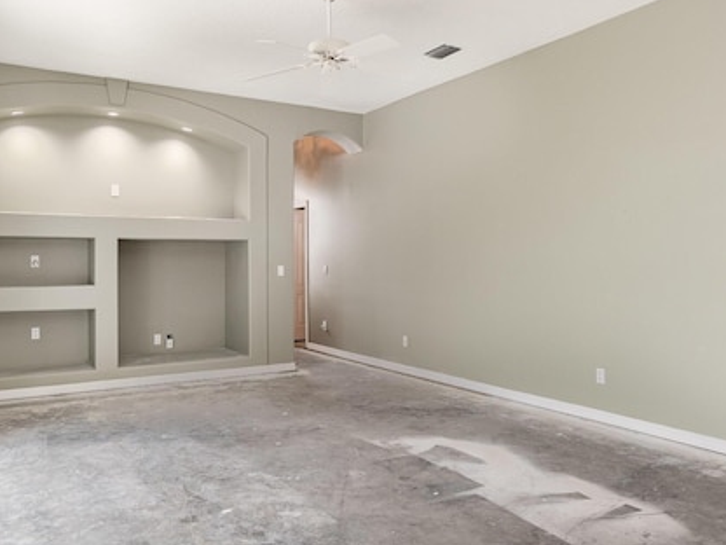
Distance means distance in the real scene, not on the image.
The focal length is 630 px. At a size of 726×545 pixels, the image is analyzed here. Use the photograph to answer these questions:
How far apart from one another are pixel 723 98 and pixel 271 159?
4463 millimetres

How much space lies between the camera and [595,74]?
4.89 metres

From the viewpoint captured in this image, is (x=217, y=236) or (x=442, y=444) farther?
(x=217, y=236)

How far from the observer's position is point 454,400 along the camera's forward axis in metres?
5.59

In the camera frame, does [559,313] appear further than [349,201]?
No

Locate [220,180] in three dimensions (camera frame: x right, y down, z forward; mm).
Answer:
(-1635, -1048, 7197)

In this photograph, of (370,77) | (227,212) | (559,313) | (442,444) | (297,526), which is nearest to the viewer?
(297,526)

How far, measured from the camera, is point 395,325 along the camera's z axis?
7090 mm

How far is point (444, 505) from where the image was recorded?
3.18 metres

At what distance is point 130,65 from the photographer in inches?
227

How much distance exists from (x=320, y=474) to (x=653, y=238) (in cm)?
286

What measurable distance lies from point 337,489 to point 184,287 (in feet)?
14.1

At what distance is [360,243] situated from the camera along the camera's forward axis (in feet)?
25.1

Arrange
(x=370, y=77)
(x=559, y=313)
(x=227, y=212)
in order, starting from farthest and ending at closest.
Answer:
1. (x=227, y=212)
2. (x=370, y=77)
3. (x=559, y=313)

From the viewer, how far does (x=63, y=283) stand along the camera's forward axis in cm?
624

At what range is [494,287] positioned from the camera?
5.80 m

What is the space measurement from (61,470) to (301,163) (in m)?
5.83

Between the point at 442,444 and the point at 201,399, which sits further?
the point at 201,399

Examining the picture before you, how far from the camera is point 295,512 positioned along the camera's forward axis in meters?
3.09

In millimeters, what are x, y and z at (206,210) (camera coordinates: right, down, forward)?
(-1778, -701, 7117)

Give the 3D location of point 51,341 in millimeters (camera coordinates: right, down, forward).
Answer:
(-3134, 696, 6250)

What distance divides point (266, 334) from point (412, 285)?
1.73 meters

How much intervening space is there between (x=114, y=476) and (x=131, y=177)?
3.87 metres
